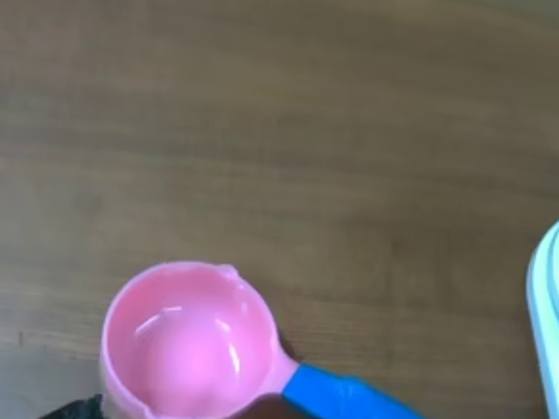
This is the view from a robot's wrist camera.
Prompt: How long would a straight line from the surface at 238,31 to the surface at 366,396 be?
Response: around 0.297 m

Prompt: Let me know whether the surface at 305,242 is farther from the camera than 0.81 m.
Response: no

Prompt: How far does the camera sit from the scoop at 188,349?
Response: around 0.303 m

